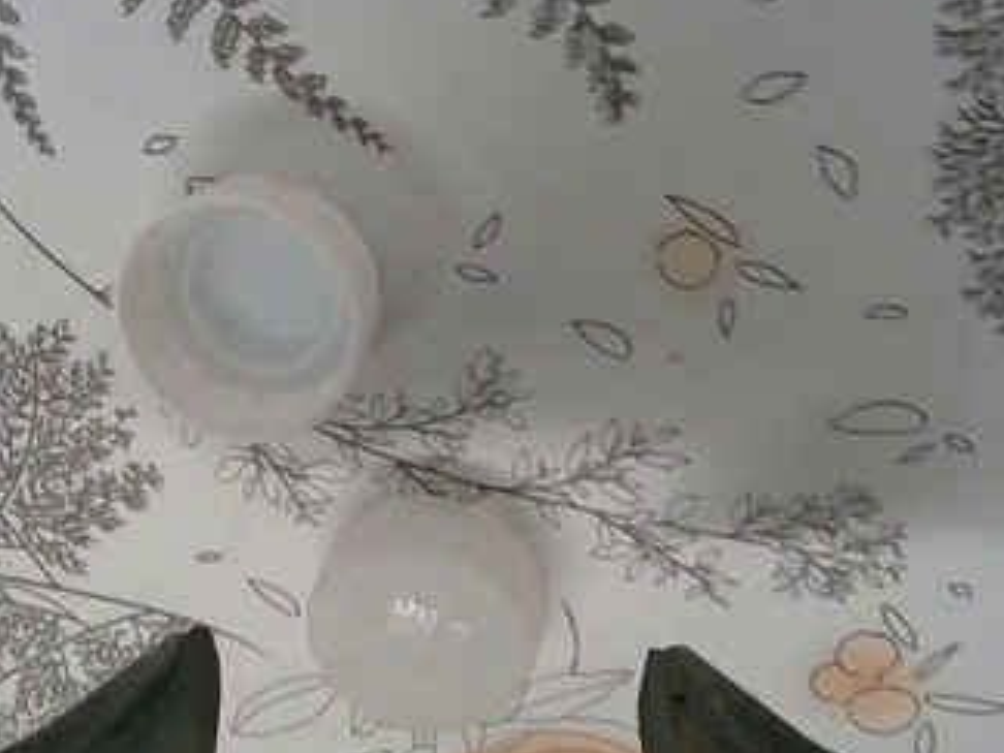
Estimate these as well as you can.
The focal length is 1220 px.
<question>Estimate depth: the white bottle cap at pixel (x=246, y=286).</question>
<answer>Close to 15.2cm.</answer>
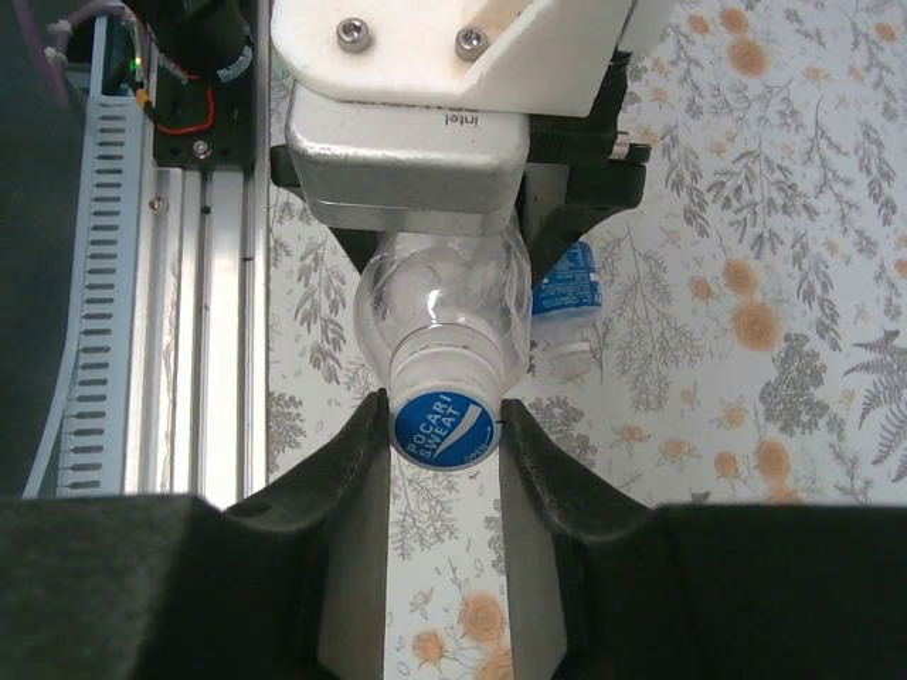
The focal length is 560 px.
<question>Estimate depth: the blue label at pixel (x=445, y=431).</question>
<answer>Close to 13.5cm.</answer>
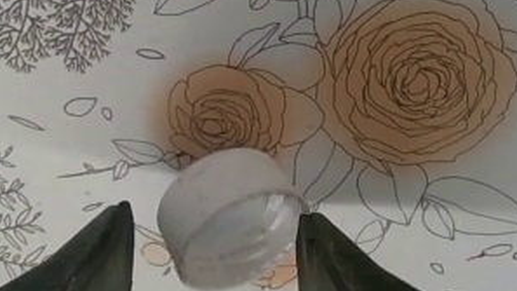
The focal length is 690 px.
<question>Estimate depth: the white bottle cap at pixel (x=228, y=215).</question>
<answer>Close to 14.2cm.</answer>
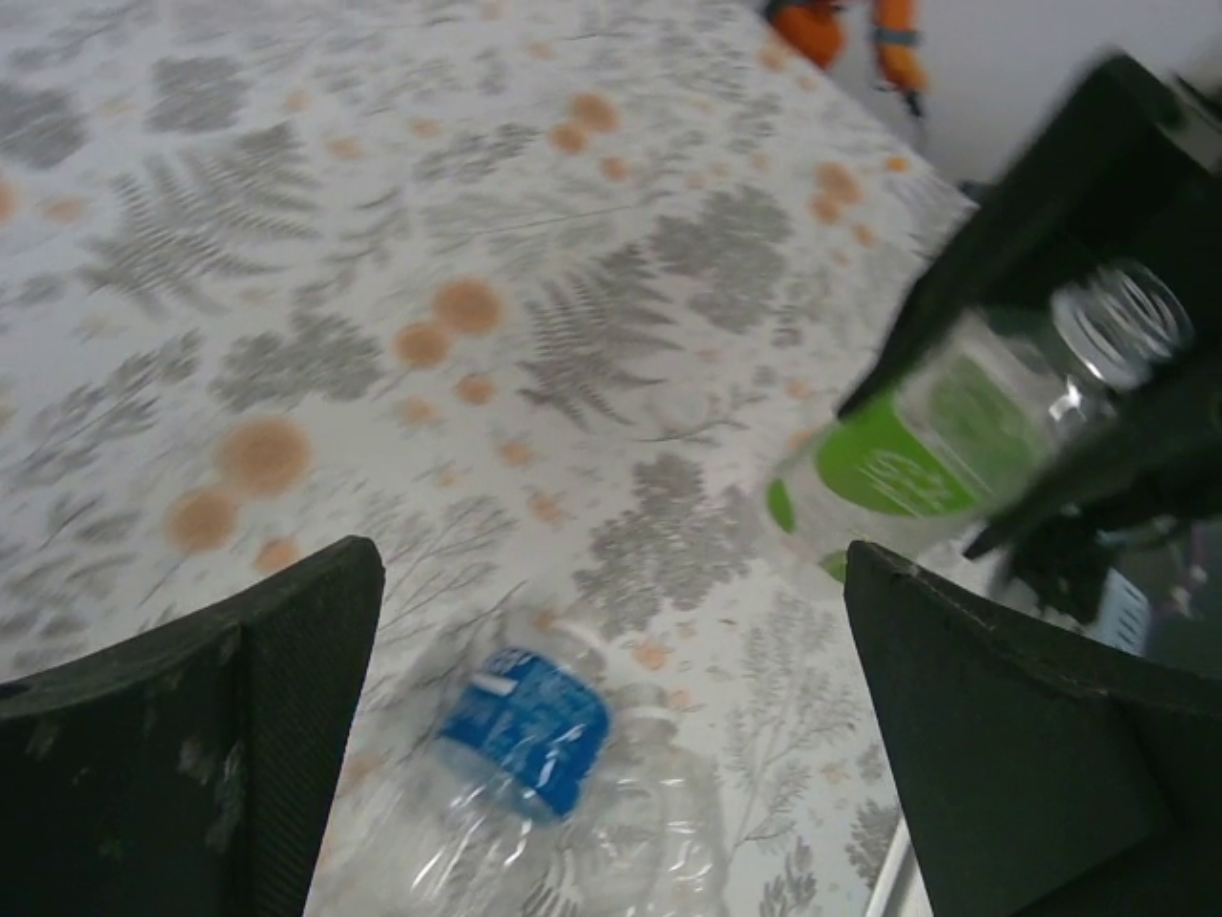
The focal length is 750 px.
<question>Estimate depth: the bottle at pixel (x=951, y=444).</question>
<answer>Close to 23.0cm.</answer>
